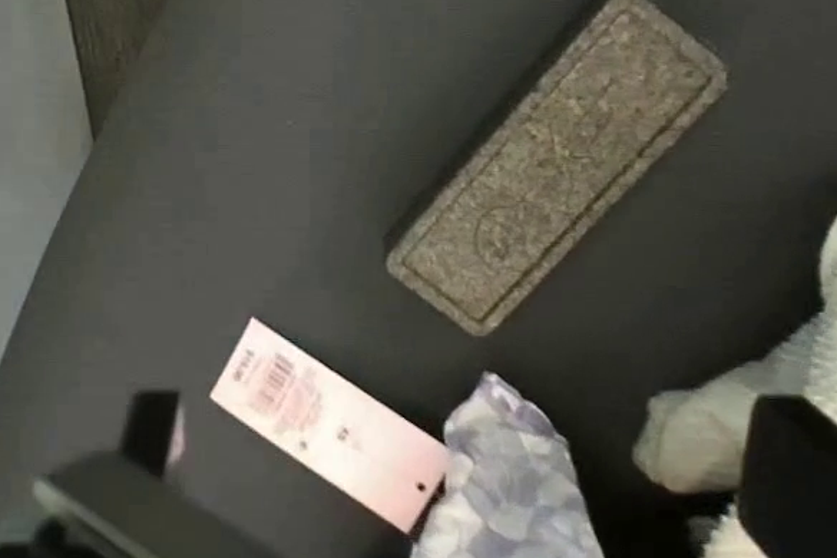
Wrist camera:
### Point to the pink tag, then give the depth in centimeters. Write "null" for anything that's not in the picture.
(334,426), 44.4 cm

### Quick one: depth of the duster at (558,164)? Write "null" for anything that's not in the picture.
38.5 cm

